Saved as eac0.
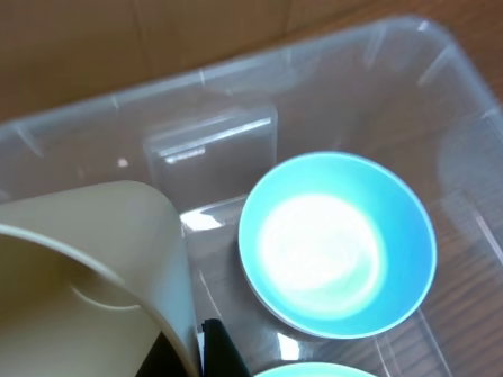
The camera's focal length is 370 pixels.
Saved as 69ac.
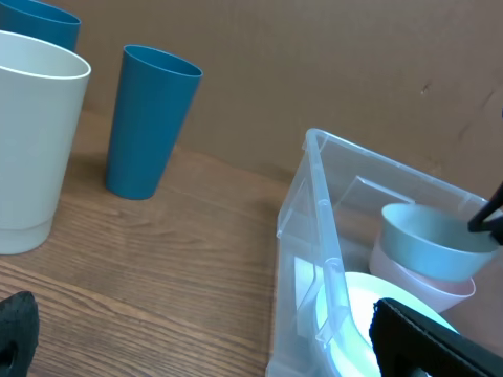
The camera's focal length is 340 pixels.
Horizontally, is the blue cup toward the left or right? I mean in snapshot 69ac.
Left

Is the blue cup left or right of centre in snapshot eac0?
Right

